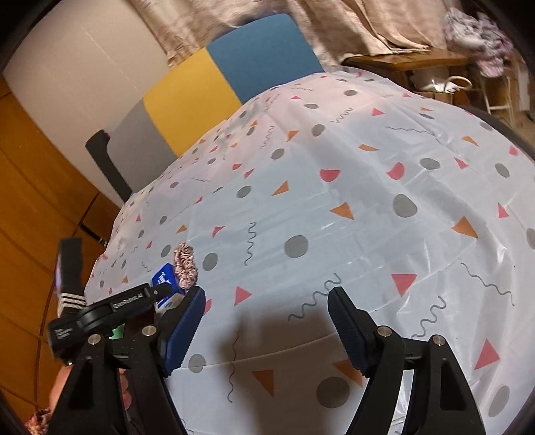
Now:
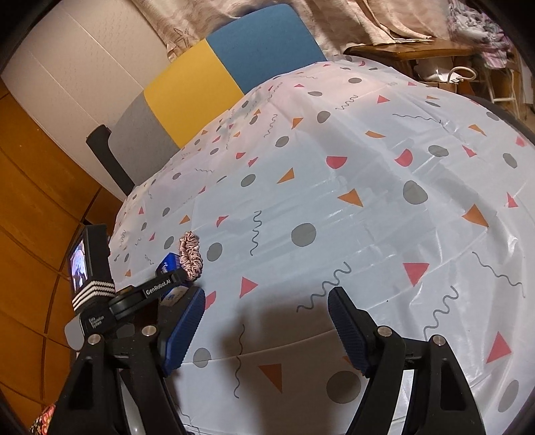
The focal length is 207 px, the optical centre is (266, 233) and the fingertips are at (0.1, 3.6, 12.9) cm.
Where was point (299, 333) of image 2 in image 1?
[291, 341]
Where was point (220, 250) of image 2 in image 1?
[216, 260]
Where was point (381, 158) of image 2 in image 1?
[373, 171]
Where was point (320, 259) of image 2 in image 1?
[312, 269]
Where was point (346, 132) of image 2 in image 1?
[340, 145]
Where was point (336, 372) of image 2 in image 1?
[325, 378]
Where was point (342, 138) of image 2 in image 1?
[336, 151]
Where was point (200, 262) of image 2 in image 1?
[195, 271]
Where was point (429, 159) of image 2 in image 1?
[420, 171]
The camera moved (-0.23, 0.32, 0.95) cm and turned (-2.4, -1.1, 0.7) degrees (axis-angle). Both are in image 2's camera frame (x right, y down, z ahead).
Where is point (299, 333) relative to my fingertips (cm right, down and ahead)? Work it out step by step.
In image 1: (291, 341)
Lens distortion: too large to triangulate
Depth by eye: about 18.1 cm
Right of the camera: about 3.3 cm
Down from the camera: about 9.6 cm
Offset = (right, down, depth) - fingertips = (3.3, 9.6, 18.1) - (0.1, 3.6, 12.9) = (3.2, 6.0, 5.2) cm
Between the fingers? no
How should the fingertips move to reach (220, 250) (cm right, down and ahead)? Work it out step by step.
In image 1: (216, 260)
Lens distortion: small
Corrected for the turn = (216, 260) rotated by (2.4, 1.1, -0.7) degrees = (221, 252)
Disparity in y = 252 - 250 = 2 px, too small to triangulate
Depth by eye: about 29.6 cm
Right of the camera = (x - centre x) * depth / focal length = (220 - 266) * 29.6 / 207 = -6.6 cm
Down from the camera = (y - centre y) * depth / focal length = (250 - 233) * 29.6 / 207 = 2.4 cm
Offset = (right, down, depth) - fingertips = (-6.6, 2.4, 29.6) - (0.1, 3.6, 12.9) = (-6.7, -1.2, 16.7) cm
Between the fingers? no
